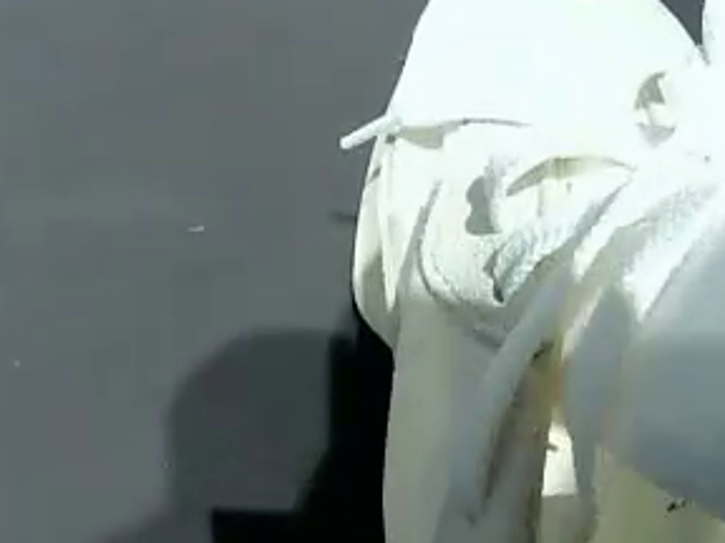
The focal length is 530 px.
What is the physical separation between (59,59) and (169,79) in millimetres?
62

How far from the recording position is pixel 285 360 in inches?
6.01

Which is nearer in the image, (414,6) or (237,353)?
(237,353)

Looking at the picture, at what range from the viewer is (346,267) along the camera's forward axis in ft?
0.52

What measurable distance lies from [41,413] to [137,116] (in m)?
0.11

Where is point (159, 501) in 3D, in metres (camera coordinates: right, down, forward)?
(-0.065, 0.067, 0.145)

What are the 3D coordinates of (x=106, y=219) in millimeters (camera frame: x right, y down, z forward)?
(-87, -20, 167)

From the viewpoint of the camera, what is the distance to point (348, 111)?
17.0 cm

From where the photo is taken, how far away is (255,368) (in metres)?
0.15

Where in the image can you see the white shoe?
[580, 265]

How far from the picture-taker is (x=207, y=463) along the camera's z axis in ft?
0.48

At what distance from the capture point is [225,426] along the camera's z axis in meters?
0.15

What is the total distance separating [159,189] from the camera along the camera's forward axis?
16.8 centimetres

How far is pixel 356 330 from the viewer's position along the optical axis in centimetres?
15.4

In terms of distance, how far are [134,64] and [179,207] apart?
69 mm

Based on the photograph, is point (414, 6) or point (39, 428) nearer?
point (39, 428)

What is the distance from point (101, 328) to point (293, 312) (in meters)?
0.07
